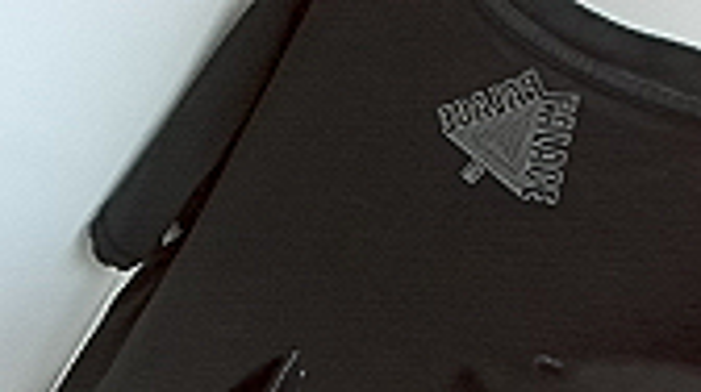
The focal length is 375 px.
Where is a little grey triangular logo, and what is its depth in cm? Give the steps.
Pixel: (510, 135)
Edge pixels: (438, 114), (569, 142)
Size in the image = sqrt((569 - 438)**2 + (142 - 114)**2) = 134 px
Physical size ~ 6.7 cm
Distance = focal length * physical size / size in the image = 375 * 6.7 / 134 = 18.8 cm
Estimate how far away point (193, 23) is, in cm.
27.4
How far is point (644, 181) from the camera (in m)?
0.166
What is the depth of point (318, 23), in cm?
26.2
